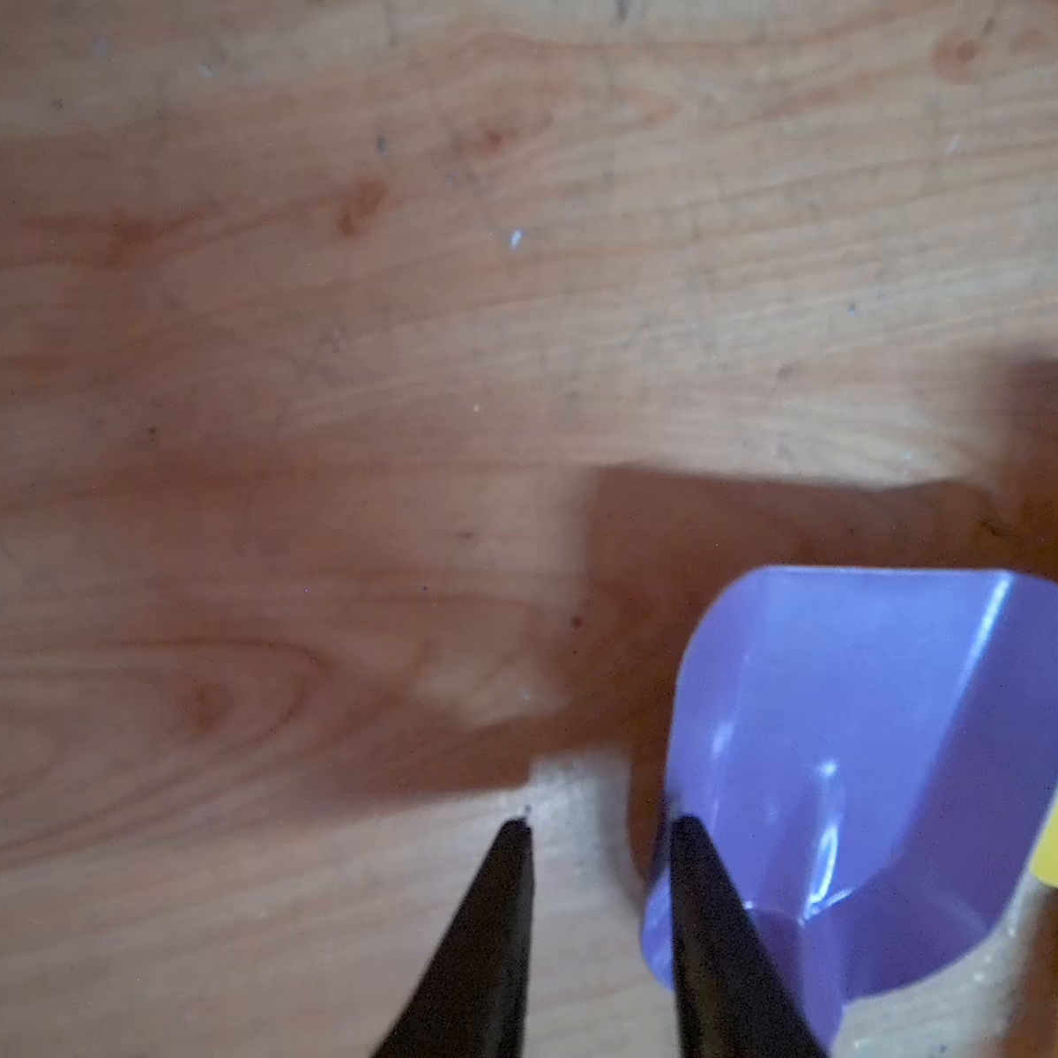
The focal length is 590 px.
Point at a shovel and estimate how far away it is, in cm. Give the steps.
Location: (889, 699)
Edge pixels: (676, 698), (1029, 855)
Size in the image = sqrt((1029 - 676)**2 + (855 - 698)**2) = 386 px
Actual size ~ 6.9 cm
Distance from the camera = focal length * actual size / size in the image = 590 * 6.9 / 386 = 10.5 cm
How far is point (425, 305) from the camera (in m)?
0.092
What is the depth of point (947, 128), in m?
0.097
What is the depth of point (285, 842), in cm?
10.4
